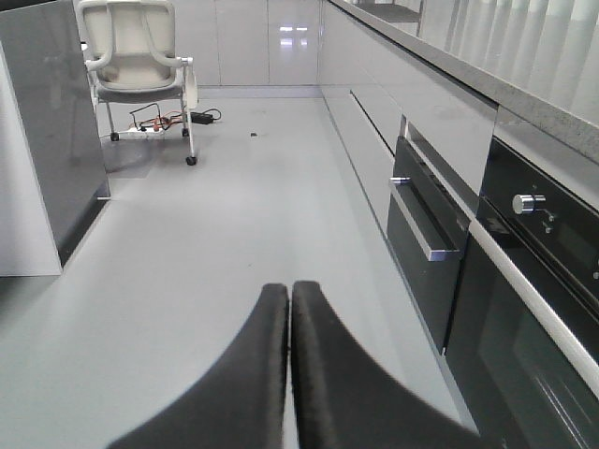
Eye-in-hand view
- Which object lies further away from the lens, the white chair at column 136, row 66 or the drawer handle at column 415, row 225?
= white chair
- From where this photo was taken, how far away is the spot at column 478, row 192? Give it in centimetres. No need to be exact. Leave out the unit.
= 91
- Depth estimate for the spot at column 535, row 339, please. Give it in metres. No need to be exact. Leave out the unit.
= 0.72
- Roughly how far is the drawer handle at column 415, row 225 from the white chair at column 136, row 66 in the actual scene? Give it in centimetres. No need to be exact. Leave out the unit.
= 172
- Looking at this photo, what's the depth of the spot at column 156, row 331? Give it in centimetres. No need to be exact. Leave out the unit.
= 141
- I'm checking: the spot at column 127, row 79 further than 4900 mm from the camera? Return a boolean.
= False
